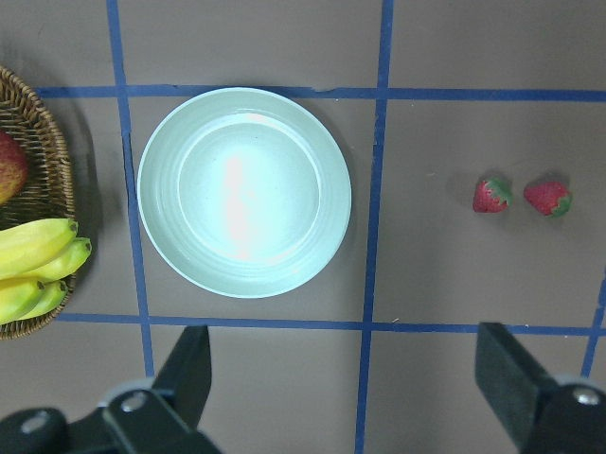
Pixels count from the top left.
To get to the strawberry at pixel (550, 198) in this view, which way must the pale mint plate at pixel (244, 186) slide, left or right? right
For the gripper to reach the pale mint plate at pixel (244, 186), is the correct image-space direction down or up? up
Which vertical direction, in this photo, should the gripper move to put distance between itself and the strawberry at pixel (550, 198)? down
